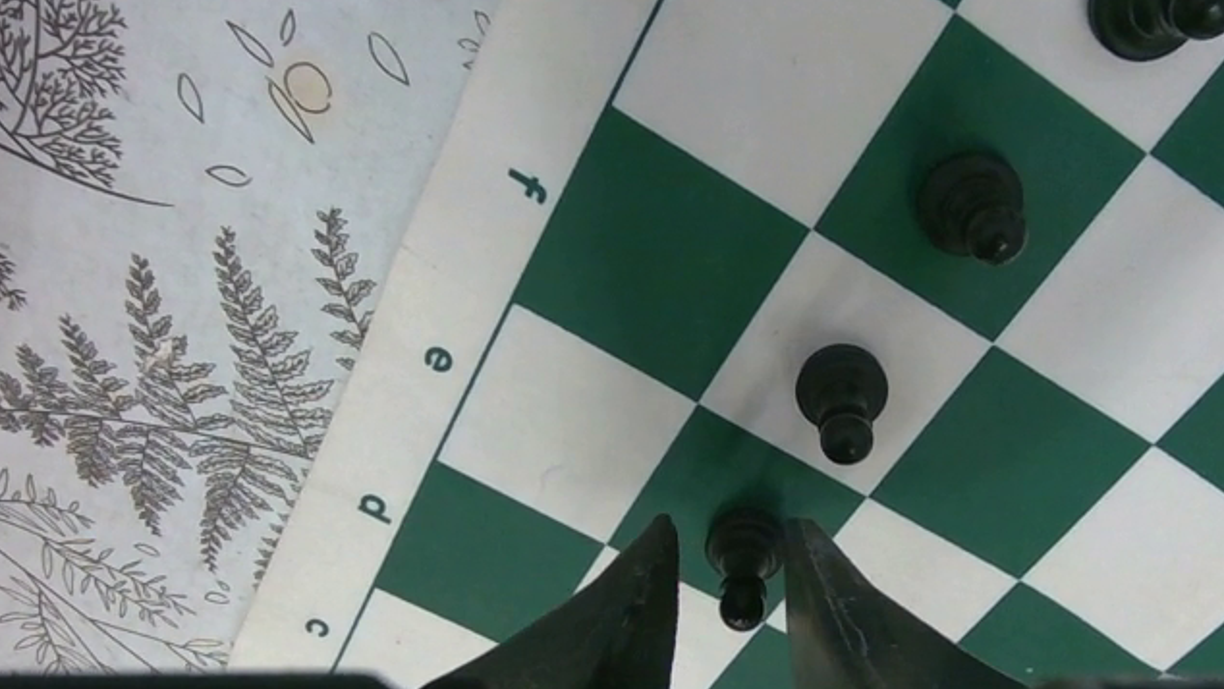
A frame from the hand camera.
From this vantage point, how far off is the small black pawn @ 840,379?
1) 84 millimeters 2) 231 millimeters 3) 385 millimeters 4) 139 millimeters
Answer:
4) 139 millimeters
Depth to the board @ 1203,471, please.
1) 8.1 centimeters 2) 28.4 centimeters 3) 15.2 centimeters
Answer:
3) 15.2 centimeters
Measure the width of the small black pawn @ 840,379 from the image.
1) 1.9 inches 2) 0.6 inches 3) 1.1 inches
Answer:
2) 0.6 inches
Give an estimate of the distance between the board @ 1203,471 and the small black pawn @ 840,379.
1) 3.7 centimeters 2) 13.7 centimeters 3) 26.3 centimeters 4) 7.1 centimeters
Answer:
4) 7.1 centimeters
